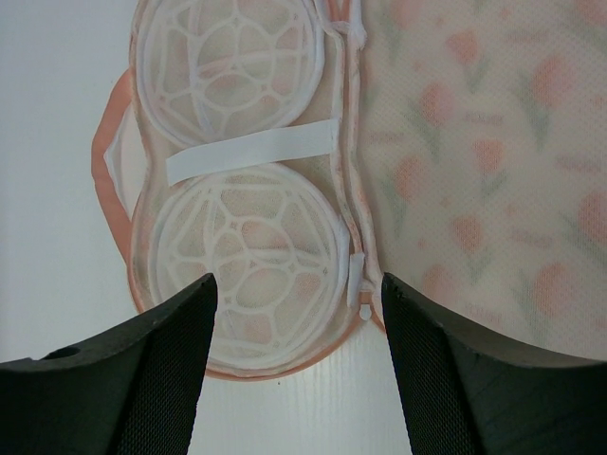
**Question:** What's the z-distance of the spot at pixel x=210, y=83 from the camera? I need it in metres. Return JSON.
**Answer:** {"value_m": 0.294}

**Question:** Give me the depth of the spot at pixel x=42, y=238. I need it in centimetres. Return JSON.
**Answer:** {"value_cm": 37.5}

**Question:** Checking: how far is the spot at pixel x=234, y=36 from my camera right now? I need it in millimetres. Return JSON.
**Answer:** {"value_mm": 291}

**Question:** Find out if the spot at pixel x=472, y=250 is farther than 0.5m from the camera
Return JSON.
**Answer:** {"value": false}

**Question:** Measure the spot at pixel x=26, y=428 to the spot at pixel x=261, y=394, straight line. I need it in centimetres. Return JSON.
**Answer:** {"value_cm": 24.8}

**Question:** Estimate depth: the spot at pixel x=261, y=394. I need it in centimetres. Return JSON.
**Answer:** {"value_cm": 27.9}

